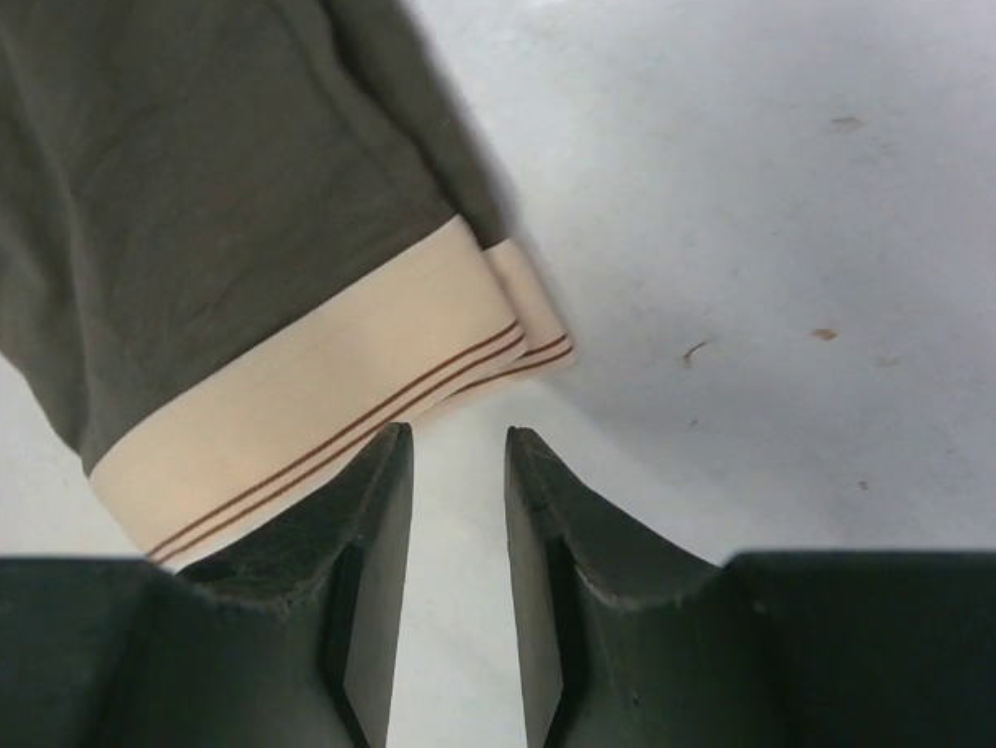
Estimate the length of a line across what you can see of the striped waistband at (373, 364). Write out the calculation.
Physical span ≈ 12.4 cm
Endpoints: (109, 508), (536, 276)
Span in pixels = √((536 - 109)² + (508 - 276)²) = 486 px
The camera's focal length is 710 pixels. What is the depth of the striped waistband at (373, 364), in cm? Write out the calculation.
Distance from the camera = focal length · physical span / span in pixels = 710 · 12.4 / 486 = 18.1 cm
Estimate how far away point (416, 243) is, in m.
0.161
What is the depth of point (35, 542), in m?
0.265
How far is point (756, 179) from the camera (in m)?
0.150
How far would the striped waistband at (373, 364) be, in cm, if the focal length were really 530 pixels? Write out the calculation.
Distance from the camera = focal length · physical span / span in pixels = 530 · 12.4 / 486 = 13.5 cm
